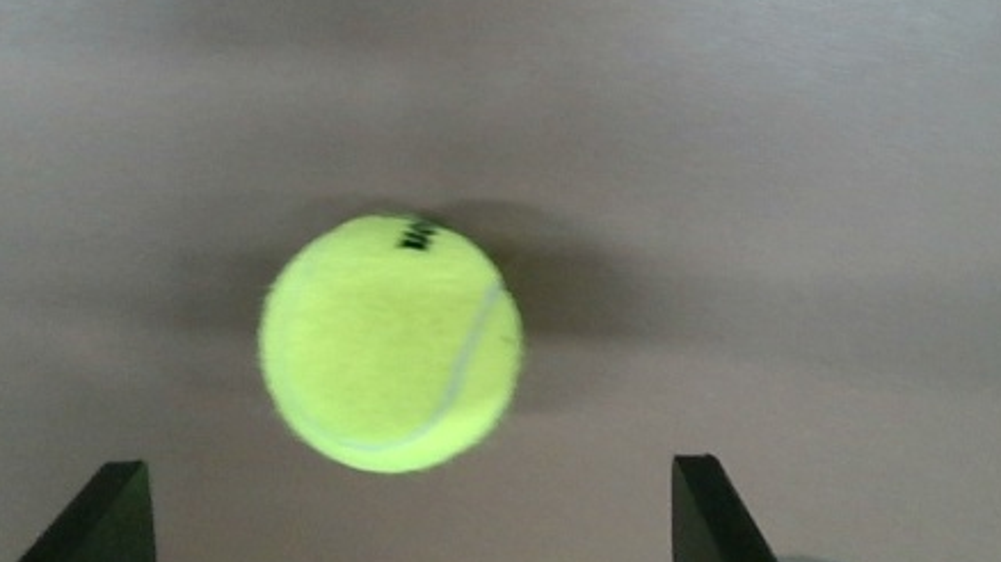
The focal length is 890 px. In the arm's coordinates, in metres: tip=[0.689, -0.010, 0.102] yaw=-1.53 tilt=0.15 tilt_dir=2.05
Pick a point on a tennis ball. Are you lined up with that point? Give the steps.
Tennis ball: pixel (391, 325)
Where the gripper would land: (457, 358)
Gap right in the image ~ -0.016 m
Gap up in the image ~ 0.009 m
Image right, in the arm's axes = (cos(yaw), sin(yaw)) = (cos(-1.53), sin(-1.53)) = (0.041, -0.999)
Image up, in the arm's axes = (-sin(yaw), cos(yaw)) = (0.999, 0.041)
Move = gap right * image right + gap up * image up = -0.016 * (0.041, -0.999) + 0.009 * (0.999, 0.041) = (0.008, 0.016) m
Target = tip + move = (0.689, -0.010) + (0.008, 0.016) = (0.697, 0.006) m
Distance to move = sqrt(0.008**2 + 0.016**2) = 0.018 m
Lined up (within 0.02 m)? 0.018 < 0.02, so yes
